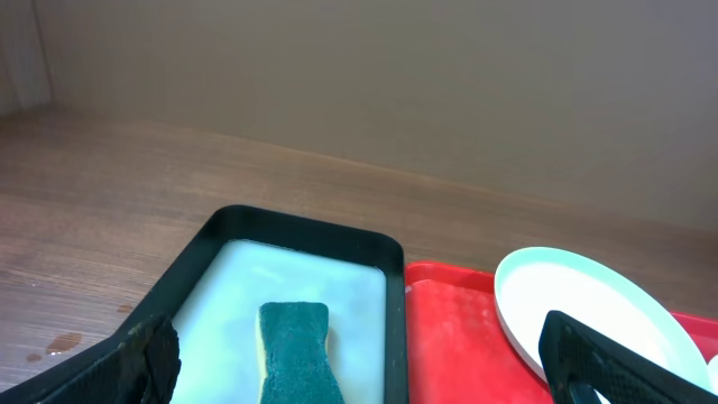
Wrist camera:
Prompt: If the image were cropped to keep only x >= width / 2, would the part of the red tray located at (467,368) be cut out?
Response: no

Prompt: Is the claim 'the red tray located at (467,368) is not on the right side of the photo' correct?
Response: no

